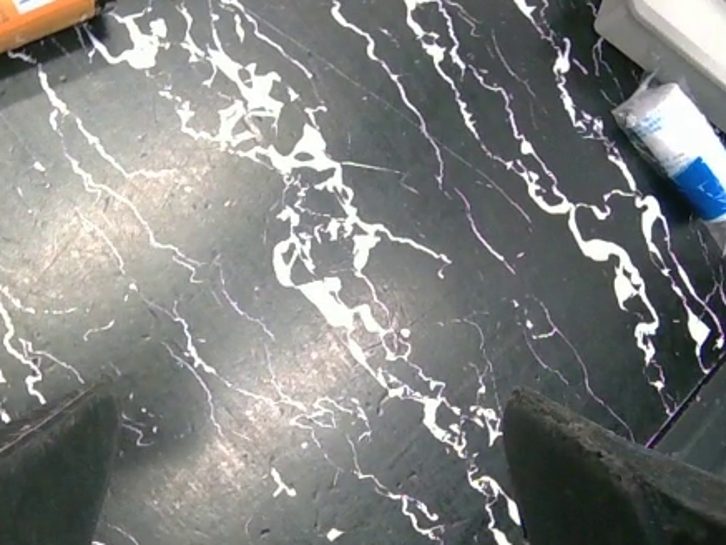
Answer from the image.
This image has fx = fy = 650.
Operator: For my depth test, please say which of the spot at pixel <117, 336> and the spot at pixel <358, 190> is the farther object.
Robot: spot at pixel <358, 190>
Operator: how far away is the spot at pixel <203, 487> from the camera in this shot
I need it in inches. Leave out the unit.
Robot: 10.3
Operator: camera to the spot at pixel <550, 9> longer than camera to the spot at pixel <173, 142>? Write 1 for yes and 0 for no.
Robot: 1
